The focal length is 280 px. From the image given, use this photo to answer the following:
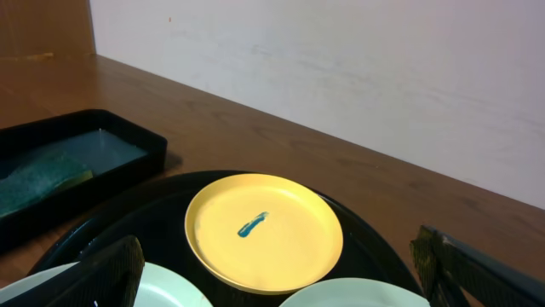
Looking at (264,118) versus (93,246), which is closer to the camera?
(93,246)

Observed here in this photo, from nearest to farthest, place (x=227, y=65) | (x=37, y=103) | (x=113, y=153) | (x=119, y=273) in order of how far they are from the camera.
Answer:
1. (x=119, y=273)
2. (x=113, y=153)
3. (x=37, y=103)
4. (x=227, y=65)

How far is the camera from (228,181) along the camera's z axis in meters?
0.384

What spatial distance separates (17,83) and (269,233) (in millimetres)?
685

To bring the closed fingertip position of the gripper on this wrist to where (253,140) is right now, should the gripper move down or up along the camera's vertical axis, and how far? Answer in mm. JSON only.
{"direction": "up", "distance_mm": 60}

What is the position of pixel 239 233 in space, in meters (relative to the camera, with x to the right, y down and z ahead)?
(-0.036, 0.096, 0.330)

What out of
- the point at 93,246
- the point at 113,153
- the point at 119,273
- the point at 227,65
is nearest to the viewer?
the point at 119,273

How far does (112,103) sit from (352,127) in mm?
533

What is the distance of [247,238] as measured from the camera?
12.82 inches

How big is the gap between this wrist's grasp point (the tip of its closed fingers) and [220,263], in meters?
0.217

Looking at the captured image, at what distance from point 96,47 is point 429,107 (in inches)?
39.58

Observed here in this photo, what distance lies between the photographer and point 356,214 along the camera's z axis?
0.409m

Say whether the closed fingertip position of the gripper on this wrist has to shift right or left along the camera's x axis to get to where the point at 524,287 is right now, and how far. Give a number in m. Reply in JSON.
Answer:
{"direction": "right", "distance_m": 0.053}

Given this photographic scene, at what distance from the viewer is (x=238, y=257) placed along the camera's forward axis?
0.301 meters

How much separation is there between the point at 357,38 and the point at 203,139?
0.362m

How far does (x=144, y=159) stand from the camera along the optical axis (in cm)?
37.5

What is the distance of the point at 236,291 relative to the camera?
0.879 feet

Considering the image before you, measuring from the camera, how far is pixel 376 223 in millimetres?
399

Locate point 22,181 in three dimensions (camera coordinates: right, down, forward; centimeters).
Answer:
(-28.7, 3.3, 31.7)

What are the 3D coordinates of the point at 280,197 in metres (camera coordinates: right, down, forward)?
(0.015, 0.064, 0.394)

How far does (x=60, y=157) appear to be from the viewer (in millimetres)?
357

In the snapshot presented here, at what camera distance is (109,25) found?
847mm

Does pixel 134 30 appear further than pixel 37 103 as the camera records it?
Yes

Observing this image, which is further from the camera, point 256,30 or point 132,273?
point 256,30

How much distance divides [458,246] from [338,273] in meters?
0.256

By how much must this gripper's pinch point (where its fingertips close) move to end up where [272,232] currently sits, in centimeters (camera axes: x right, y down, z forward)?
(0.4, 6.3, 24.5)

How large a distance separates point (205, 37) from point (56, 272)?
615 millimetres
